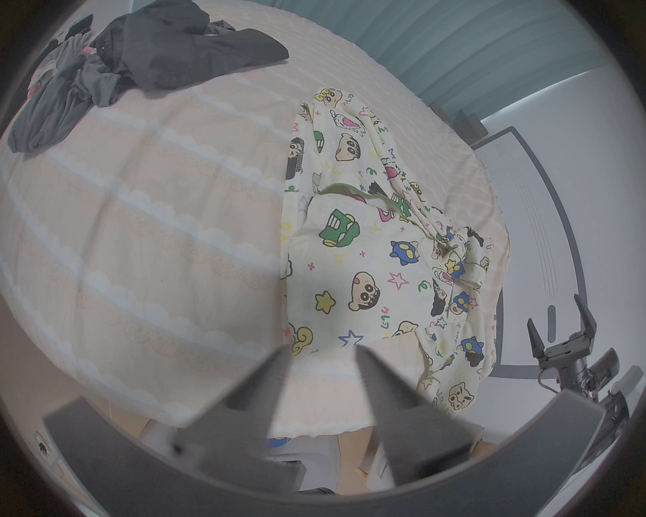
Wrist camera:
[INFO] camera depth of pixel [276, 160]: 0.175 m.
[INFO] camera depth of pixel [351, 211]: 0.187 m.
[INFO] camera depth of pixel [238, 116]: 0.160 m.
[INFO] direct distance pixel [449, 237]–pixel [373, 242]: 0.179 m.
[INFO] pixel [476, 295] to pixel [215, 198] depth separation: 0.118 m.
[INFO] range to pixel [373, 242]: 0.209 m.
[INFO] pixel [215, 198] to pixel [238, 116] straight line: 0.119 m.
